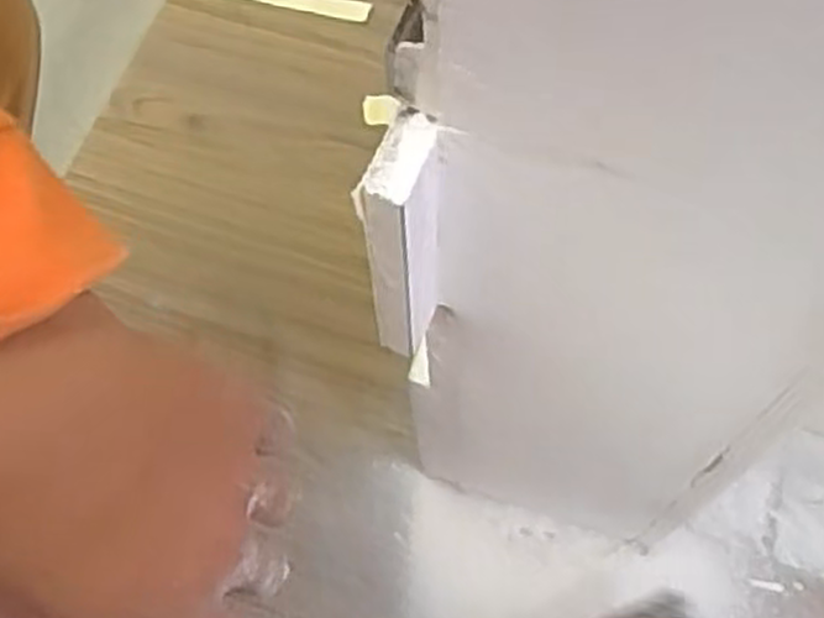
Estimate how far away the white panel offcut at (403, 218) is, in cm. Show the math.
Edge pixels: (398, 102), (393, 354)
True span ≈ 6.6 cm
Span in pixels = √((398 − 393)² + (354 − 102)²) = 252 px
Focal length ≈ 960 px
Depth = focal length × true span / span in pixels = 960 × 6.6 / 252 = 25.1 cm
